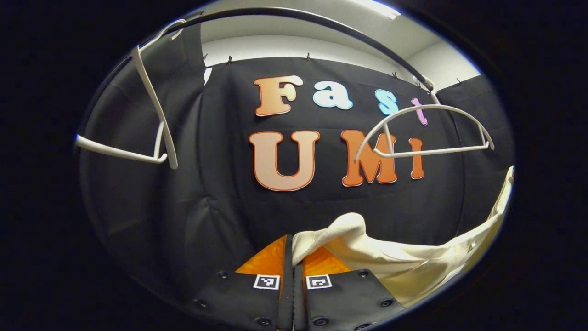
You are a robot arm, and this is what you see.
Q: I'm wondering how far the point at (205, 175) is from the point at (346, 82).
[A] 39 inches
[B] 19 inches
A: [A]
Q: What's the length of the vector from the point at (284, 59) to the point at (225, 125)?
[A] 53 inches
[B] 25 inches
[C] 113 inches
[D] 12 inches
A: [B]
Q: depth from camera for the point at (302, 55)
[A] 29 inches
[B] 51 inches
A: [A]
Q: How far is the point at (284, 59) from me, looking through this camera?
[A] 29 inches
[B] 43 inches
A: [A]
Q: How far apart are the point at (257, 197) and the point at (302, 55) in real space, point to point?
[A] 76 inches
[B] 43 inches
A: [B]
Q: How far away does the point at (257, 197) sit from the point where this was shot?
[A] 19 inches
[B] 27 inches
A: [B]
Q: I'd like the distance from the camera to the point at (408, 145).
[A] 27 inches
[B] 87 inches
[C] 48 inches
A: [A]
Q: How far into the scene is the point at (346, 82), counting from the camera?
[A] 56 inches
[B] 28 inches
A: [B]
